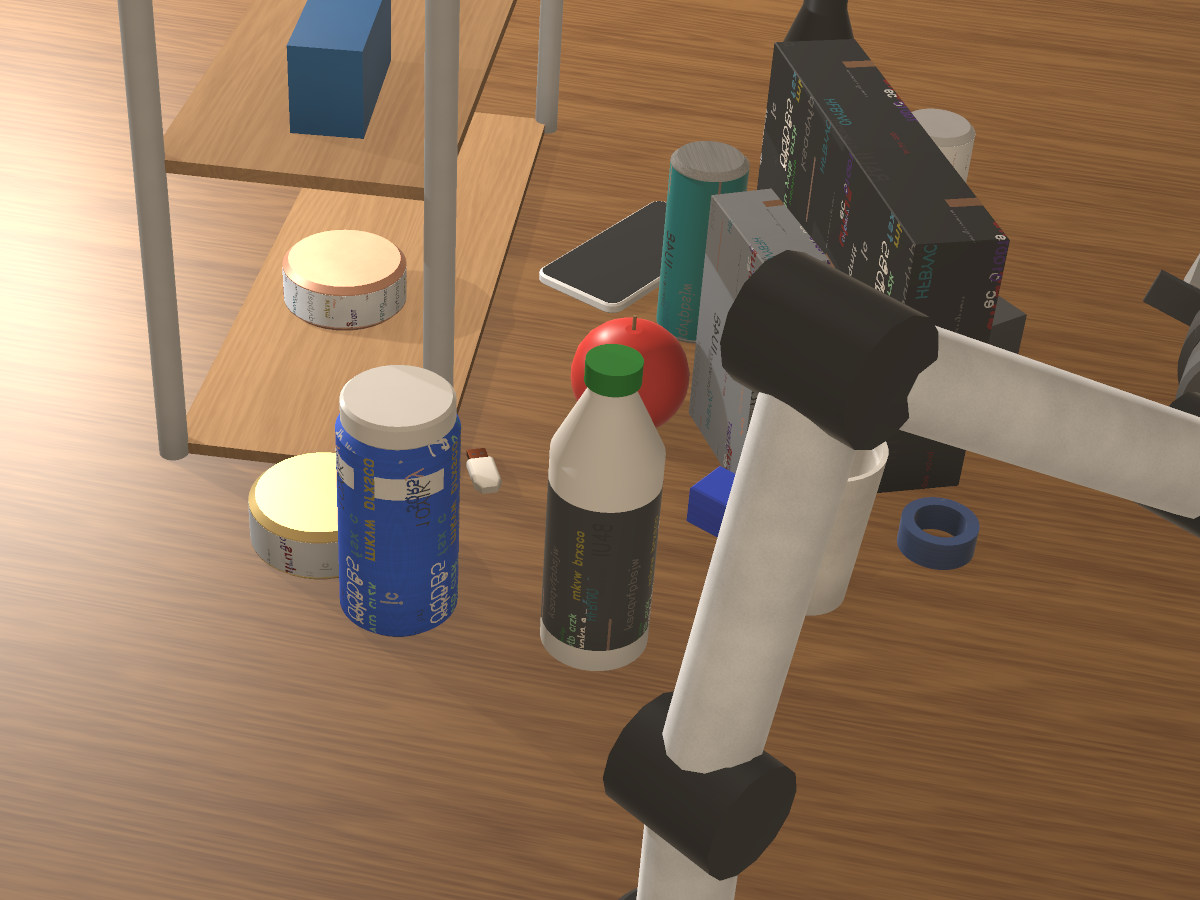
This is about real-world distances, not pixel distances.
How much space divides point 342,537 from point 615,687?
17.1cm

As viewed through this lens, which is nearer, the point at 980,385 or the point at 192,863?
the point at 980,385

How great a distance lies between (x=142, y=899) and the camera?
924 millimetres

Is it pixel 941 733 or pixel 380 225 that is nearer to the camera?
pixel 941 733

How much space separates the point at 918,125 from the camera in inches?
48.81

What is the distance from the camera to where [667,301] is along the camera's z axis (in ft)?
4.388

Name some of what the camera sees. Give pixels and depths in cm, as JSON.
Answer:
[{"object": "block", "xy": [338, 66], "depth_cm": 110.1}, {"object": "phone", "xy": [613, 262], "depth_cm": 141.7}]

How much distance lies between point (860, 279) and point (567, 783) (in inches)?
15.33

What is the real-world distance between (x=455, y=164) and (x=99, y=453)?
1.030ft

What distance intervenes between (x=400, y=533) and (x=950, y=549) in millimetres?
338

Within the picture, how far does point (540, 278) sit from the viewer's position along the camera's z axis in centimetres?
140.2

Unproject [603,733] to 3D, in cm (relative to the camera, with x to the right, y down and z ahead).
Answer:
(0.2, 15.1, 103.3)

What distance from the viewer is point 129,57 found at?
3.437ft

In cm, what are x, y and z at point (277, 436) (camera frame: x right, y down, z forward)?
(-20.3, -0.9, 121.9)

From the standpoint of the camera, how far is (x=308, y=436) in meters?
1.221

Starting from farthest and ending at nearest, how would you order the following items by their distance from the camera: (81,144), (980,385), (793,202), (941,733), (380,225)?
(81,144) → (380,225) → (793,202) → (941,733) → (980,385)

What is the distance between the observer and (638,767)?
80.9 cm

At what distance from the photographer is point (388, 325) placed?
133.1 cm
